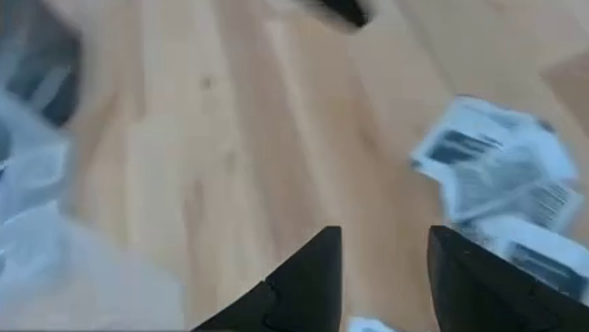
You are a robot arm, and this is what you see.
closer one? pixel <383, 120> / pixel <336, 312>
Pixel <336, 312>.
How far away does pixel <136, 139> sit from the point where this was shot (cm)?
About 33.2 cm.
Estimate how far from the lens pixel <312, 296> is. [cm]
About 6.9 cm.
Based on this photo, what's the distance between pixel <312, 296> and pixel <136, 139> (cm)?
About 29.1 cm.
Work out how far pixel <285, 288> is from the camera's viewpoint. [cm]
About 7.2 cm.
Based on this photo, what's the distance between pixel <512, 7> and pixel <336, 312> (cm)?
About 22.8 cm.
